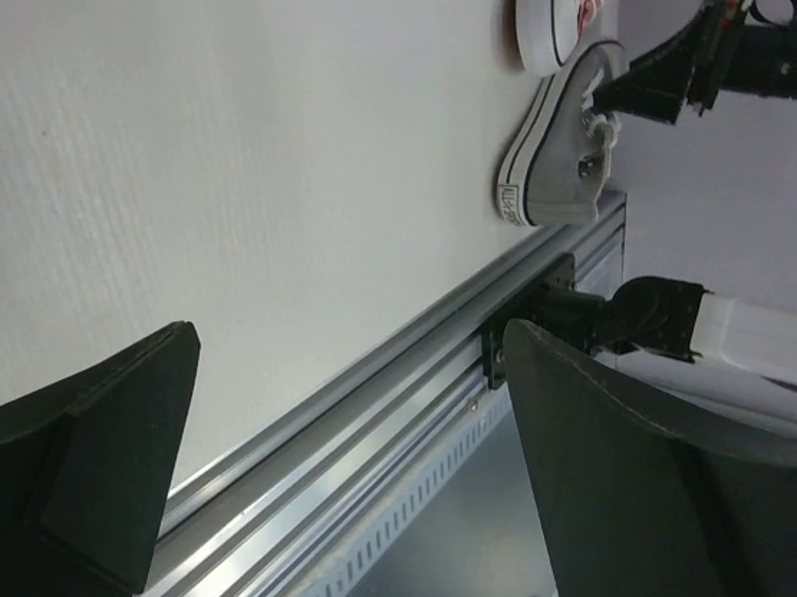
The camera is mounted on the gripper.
**Question:** To keep the grey sneaker in view, which half of the photo should you cover, the left or right?
**Answer:** Left

**Question:** Does the left half of the photo contain more or less of the grey sneaker than the right half?
**Answer:** Less

